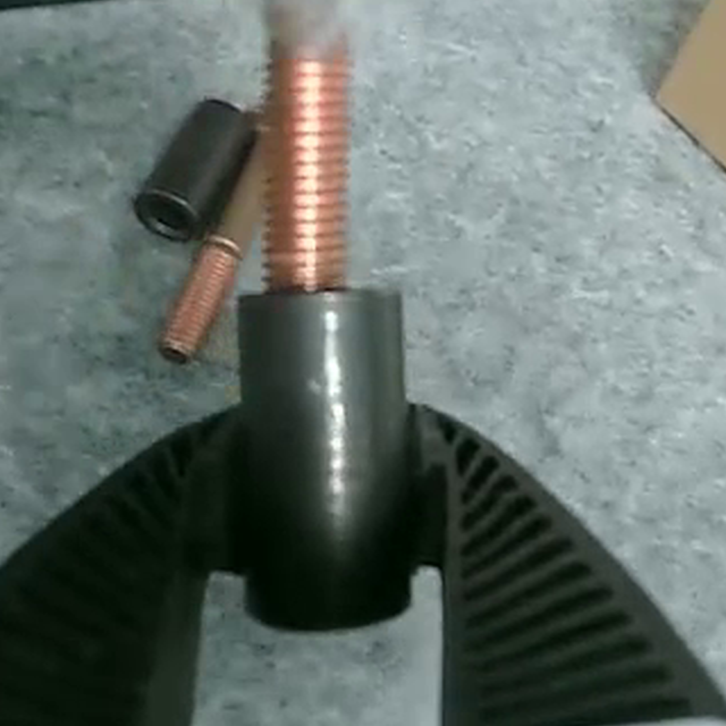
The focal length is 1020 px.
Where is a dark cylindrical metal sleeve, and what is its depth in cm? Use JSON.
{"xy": [325, 432], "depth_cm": 10.9}
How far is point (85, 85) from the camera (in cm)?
26.5
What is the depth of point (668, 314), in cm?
25.4
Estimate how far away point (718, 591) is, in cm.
21.2
